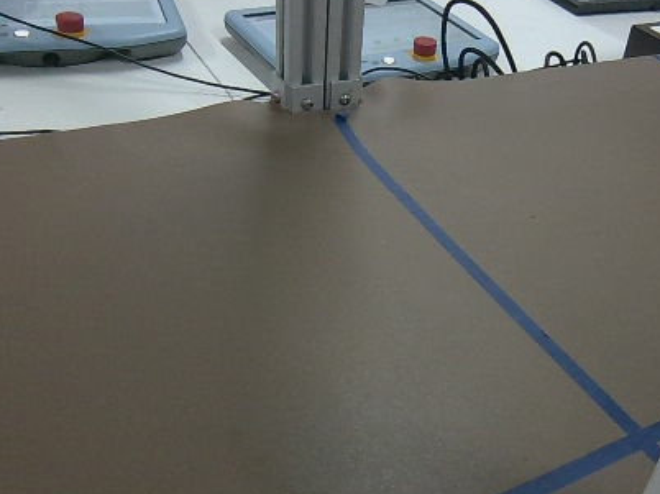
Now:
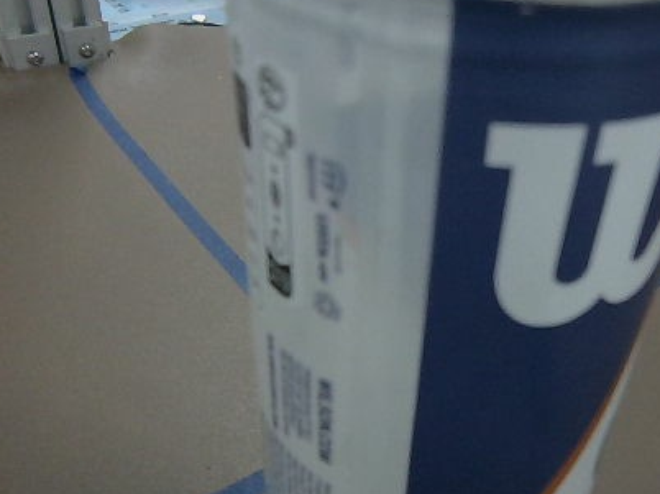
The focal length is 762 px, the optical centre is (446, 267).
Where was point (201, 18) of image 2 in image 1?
[392, 62]
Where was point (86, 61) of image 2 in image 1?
[344, 108]
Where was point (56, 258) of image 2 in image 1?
[367, 280]
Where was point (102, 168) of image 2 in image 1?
[380, 206]
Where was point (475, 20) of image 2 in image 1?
out of view
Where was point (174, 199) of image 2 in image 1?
[442, 238]
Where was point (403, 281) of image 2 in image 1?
out of view
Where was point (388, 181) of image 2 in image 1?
out of view
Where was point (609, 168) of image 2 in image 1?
out of view
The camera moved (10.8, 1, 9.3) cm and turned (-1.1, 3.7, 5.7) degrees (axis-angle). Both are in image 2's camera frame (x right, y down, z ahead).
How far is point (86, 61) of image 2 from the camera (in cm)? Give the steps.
In image 1: (344, 108)
Lens distortion: small
With the camera's turn undone = (344, 108) rotated by (1.1, -3.7, -5.7) degrees = (277, 104)
Shift in x = 277 - 86 = 191 px
Pixels from centre = 277 - 446 = -169 px
Depth = (focal length · move right - pixels from centre · move ahead) / shift = (762 · 10.8 - (-169) · 9.3) / 191 = (8229.6 - (-1571.7)) / 191 = 9801.3 / 191 = 51.3 cm
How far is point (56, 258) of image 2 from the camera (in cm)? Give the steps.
In image 1: (367, 280)
Lens distortion: small
With the camera's turn undone = (367, 280) rotated by (1.1, -3.7, -5.7) degrees = (318, 276)
Shift in x = 318 - 56 = 262 px
Pixels from centre = 318 - 446 = -128 px
Depth = (focal length · move right - pixels from centre · move ahead) / shift = (762 · 10.8 - (-128) · 9.3) / 262 = (8229.6 - (-1190.4)) / 262 = 9420 / 262 = 36.0 cm
